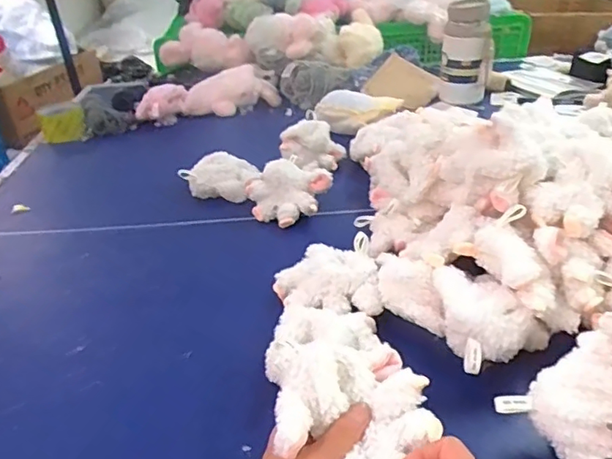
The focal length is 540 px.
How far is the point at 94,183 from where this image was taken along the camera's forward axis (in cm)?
95.2

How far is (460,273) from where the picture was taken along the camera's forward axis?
560mm

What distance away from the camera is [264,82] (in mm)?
1215

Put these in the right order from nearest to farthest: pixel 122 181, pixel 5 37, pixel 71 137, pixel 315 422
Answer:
1. pixel 315 422
2. pixel 122 181
3. pixel 71 137
4. pixel 5 37

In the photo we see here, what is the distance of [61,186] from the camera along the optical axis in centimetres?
93.2

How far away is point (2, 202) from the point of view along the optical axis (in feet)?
2.839

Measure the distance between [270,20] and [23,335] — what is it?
936 mm

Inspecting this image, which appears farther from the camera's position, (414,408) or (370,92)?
(370,92)

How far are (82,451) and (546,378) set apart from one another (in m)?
0.423

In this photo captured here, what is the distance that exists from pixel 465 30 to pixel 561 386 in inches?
33.74

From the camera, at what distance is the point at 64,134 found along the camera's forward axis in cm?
109.8

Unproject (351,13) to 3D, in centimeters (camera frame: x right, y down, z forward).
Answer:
(11.6, -54.7, 137.0)

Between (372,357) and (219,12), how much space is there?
120.2 cm

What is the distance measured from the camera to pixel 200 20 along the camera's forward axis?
1380 millimetres

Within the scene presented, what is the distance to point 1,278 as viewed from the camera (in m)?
0.706

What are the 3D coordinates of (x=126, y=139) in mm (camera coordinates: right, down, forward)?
(-364, -181, 1096)

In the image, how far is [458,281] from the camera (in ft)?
1.804

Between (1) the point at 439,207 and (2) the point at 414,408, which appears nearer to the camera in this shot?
(2) the point at 414,408

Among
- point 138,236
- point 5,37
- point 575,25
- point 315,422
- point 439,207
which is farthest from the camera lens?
point 5,37

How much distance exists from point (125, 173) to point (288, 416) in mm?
706

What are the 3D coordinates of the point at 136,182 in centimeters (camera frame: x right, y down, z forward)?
(-30.2, -8.4, 96.5)

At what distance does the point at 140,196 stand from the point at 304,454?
0.657m

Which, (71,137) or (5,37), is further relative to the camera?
(5,37)
